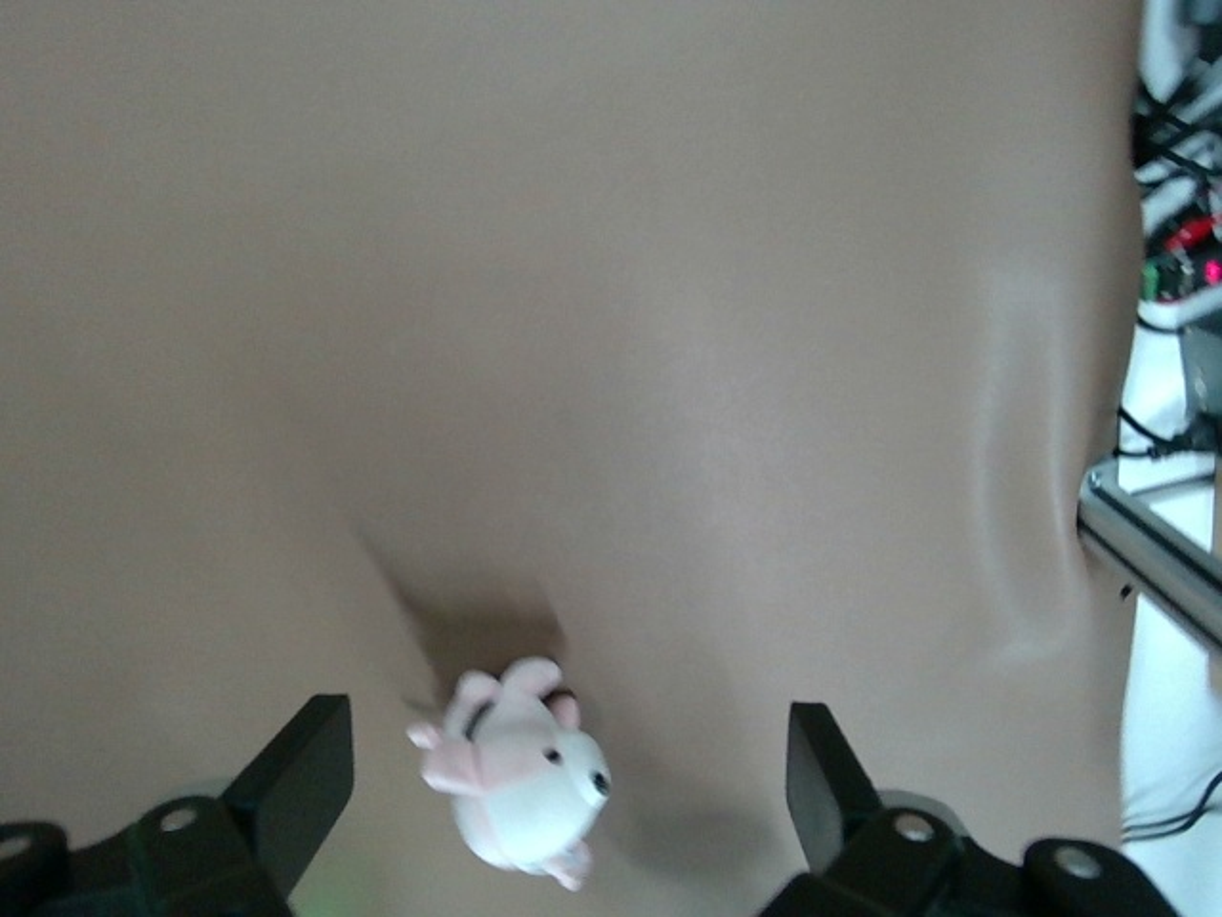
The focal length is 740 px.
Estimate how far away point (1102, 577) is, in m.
0.62
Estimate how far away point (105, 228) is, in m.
0.45
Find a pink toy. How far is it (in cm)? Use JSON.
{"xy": [524, 774], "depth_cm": 51.2}
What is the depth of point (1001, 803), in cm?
75.7
